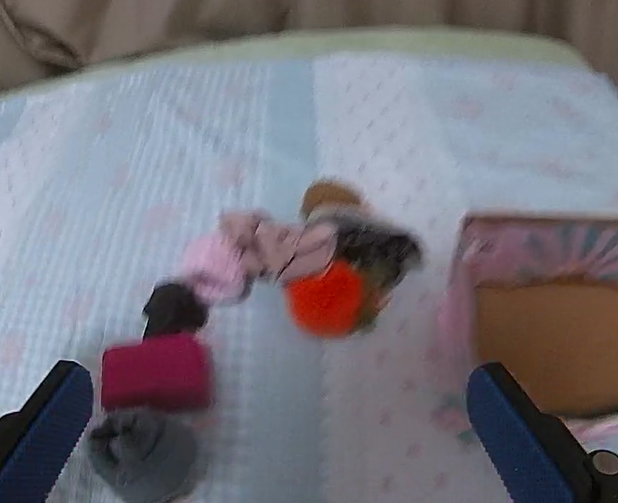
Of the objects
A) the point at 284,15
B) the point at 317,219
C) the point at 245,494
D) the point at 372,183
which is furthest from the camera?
the point at 284,15

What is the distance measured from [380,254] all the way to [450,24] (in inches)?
25.83

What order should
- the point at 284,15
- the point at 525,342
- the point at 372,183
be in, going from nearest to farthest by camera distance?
the point at 525,342 < the point at 372,183 < the point at 284,15

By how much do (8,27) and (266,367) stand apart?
0.835 metres

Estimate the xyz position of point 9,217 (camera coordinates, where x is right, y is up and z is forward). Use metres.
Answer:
(-0.463, 0.051, 0.574)

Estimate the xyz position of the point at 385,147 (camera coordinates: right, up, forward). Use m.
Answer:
(0.104, 0.138, 0.578)

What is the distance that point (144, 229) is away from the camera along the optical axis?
21.07 inches

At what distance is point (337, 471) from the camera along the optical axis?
1.182 feet

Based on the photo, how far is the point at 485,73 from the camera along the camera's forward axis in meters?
0.663

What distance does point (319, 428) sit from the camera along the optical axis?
0.386 metres

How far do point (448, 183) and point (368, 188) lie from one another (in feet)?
0.337

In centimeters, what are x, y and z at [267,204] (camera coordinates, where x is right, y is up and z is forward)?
(-5.1, 5.7, 54.1)

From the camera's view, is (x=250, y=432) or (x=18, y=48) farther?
(x=18, y=48)

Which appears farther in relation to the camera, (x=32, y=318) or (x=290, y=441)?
(x=32, y=318)

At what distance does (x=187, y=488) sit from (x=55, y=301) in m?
0.284

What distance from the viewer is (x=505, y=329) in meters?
0.411

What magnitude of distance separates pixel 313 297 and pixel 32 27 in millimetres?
791

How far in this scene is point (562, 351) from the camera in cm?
38.9

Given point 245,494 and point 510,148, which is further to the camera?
point 510,148

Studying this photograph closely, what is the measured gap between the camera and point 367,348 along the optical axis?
1.406 feet

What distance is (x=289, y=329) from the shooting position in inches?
17.62

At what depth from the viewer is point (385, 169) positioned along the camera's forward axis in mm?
556

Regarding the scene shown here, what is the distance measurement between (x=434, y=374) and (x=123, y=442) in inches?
11.31
